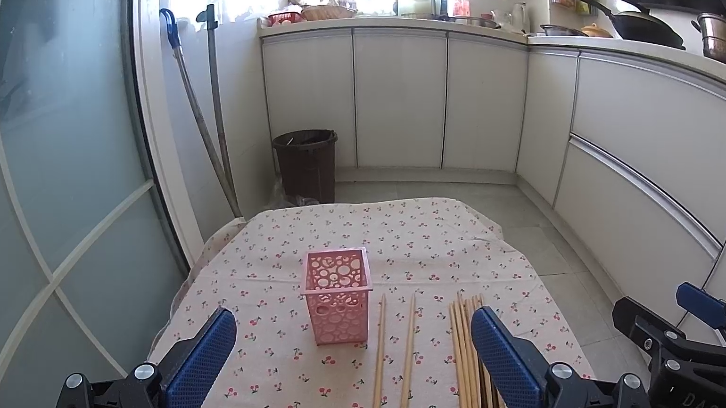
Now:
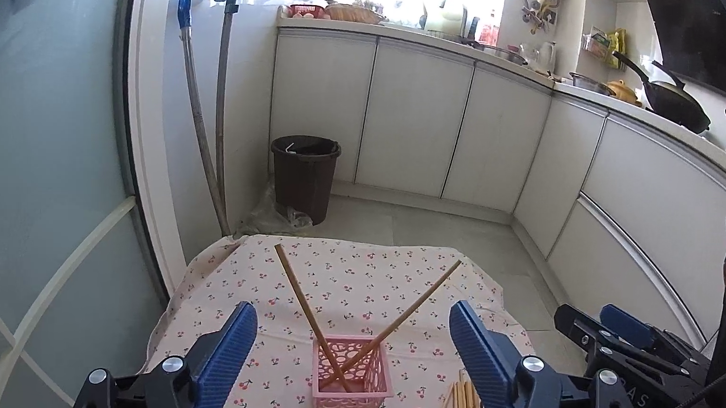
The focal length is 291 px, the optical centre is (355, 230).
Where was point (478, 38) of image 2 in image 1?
[451, 13]
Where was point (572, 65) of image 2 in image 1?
[544, 20]
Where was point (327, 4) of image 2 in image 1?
[301, 9]
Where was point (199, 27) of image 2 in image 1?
[188, 46]
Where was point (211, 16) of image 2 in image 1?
[199, 40]
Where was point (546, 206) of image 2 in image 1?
[543, 156]
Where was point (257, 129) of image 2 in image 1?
[258, 132]
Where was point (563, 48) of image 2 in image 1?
[533, 6]
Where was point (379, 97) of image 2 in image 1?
[365, 83]
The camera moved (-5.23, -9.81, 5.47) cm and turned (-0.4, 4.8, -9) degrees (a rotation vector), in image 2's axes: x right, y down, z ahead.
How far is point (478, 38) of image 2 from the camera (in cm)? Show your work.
In image 1: (451, 13)
Lens distortion: too large to triangulate
Estimated depth ≈ 133.3 cm
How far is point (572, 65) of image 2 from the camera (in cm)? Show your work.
In image 1: (544, 20)
Lens distortion: too large to triangulate
Estimated depth ≈ 107.3 cm
